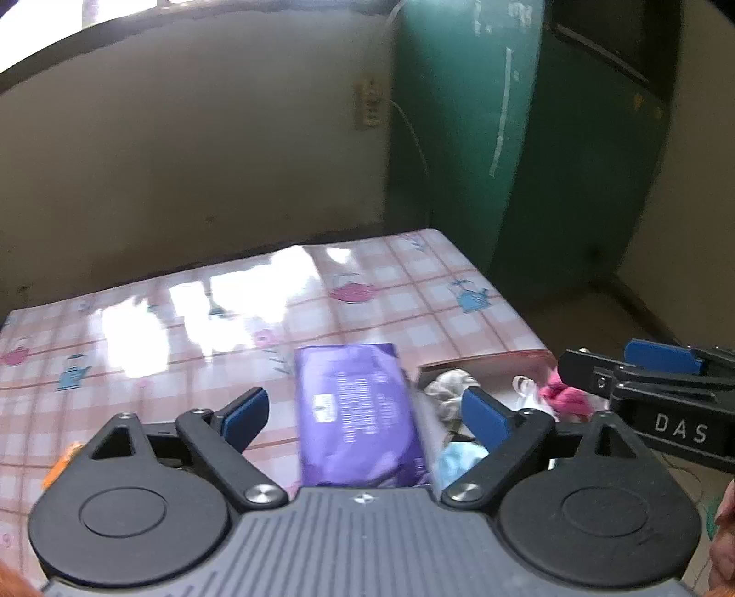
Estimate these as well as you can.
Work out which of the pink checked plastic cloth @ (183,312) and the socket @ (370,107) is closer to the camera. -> the pink checked plastic cloth
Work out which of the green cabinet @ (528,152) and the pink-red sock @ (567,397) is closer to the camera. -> the pink-red sock
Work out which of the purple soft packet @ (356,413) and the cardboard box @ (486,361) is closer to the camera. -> the purple soft packet
